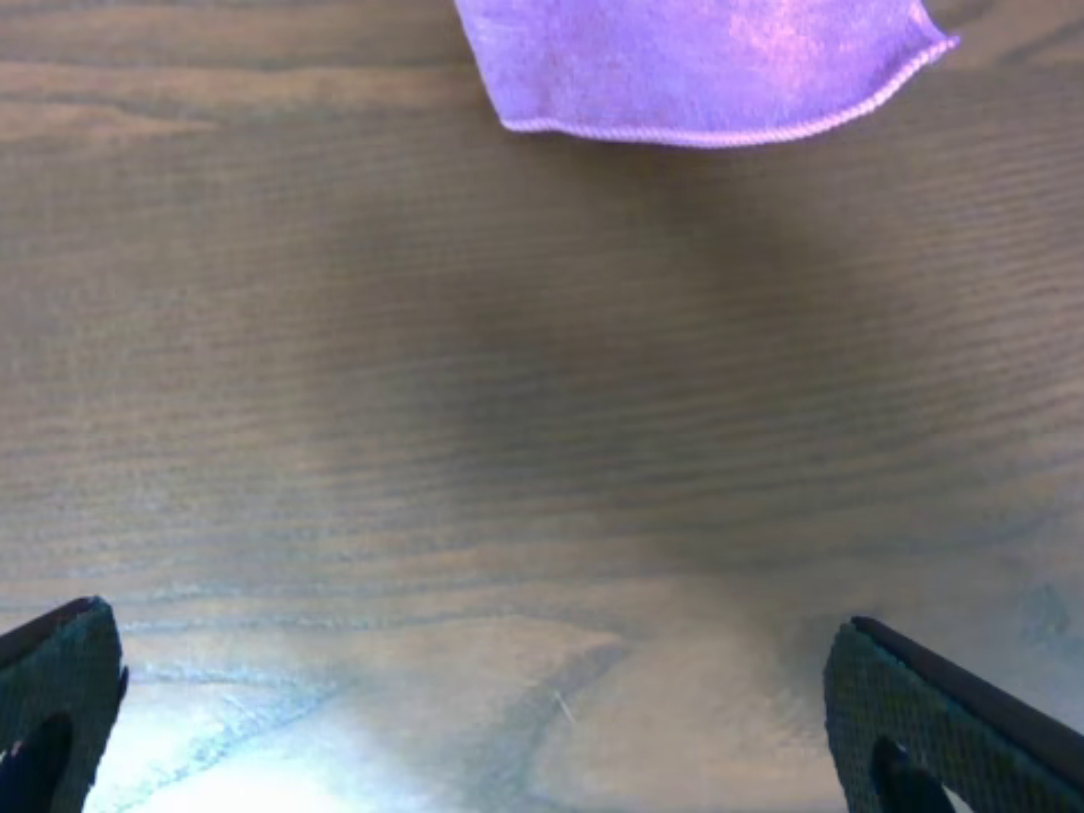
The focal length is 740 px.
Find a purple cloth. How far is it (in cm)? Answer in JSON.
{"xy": [669, 71], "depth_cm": 23.3}
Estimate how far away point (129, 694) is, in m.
0.204
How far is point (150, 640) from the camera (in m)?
0.208
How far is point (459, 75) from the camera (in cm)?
25.2
